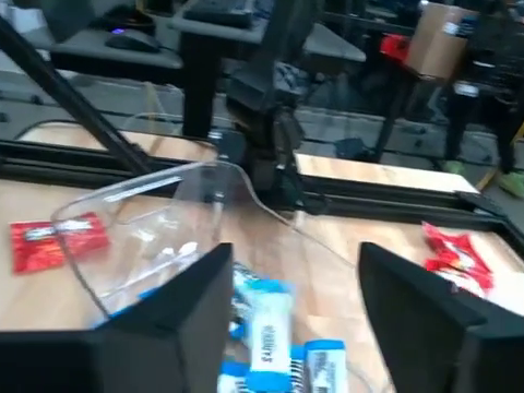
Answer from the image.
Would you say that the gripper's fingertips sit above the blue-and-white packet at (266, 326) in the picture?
yes
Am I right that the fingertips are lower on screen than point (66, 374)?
no
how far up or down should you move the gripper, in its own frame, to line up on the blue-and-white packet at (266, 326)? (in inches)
6.0 inches down
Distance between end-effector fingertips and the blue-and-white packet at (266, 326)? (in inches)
8.3 inches
